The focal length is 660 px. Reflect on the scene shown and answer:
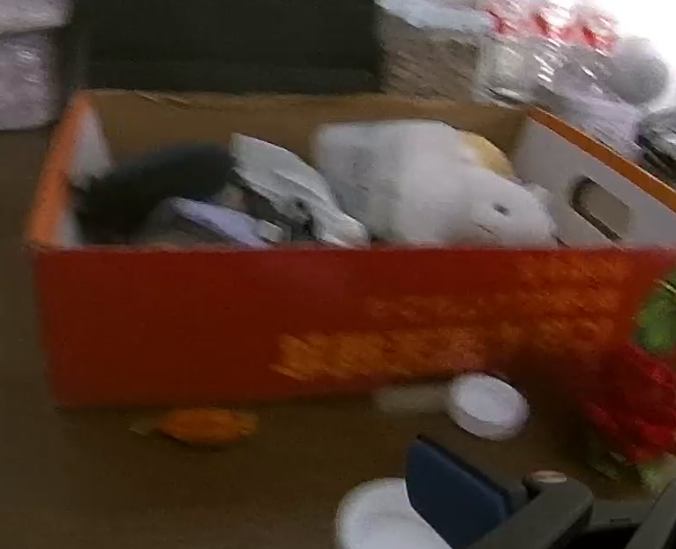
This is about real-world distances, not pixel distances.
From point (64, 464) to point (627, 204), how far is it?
342mm

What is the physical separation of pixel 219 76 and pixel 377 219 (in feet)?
0.897

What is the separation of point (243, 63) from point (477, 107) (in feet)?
0.703

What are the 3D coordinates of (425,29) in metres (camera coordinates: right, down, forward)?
(0.087, -0.222, 0.574)

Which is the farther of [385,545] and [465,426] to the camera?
[465,426]

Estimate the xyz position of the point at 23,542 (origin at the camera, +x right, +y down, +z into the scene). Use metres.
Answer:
(-0.096, 0.087, 0.180)

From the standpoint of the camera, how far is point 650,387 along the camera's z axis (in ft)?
0.806

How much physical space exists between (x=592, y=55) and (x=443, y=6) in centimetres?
18.8

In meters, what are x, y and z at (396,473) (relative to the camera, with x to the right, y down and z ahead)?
(0.023, 0.073, 0.236)

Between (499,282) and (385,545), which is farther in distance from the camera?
(499,282)

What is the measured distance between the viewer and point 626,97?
71.1cm

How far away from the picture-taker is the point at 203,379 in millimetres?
243

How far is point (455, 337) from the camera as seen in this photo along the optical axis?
0.264m

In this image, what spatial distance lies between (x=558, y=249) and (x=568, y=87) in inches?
18.44

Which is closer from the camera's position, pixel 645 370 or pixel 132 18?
pixel 645 370

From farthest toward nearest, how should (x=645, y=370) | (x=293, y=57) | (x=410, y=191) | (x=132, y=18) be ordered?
(x=293, y=57), (x=132, y=18), (x=410, y=191), (x=645, y=370)

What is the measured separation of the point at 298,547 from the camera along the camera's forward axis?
200 mm

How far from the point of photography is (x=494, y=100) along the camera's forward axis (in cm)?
60.8

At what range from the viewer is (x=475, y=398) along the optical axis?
10.41 inches

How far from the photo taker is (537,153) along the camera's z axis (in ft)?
1.541

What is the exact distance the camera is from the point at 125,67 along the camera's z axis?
1.762 ft

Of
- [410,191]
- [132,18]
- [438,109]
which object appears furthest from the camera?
[132,18]

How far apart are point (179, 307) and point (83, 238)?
64 millimetres
